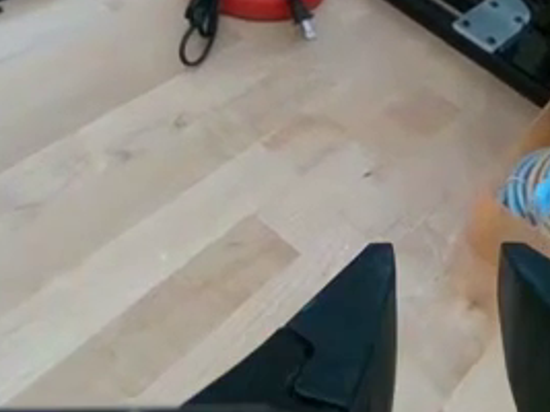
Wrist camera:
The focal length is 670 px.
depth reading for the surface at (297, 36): 62.8 centimeters
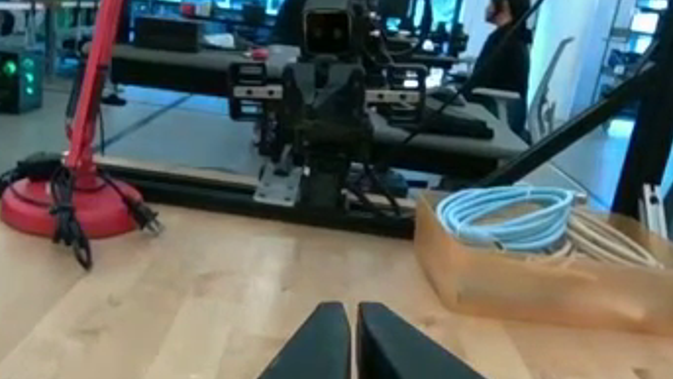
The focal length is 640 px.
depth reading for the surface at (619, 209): 78.5 centimeters
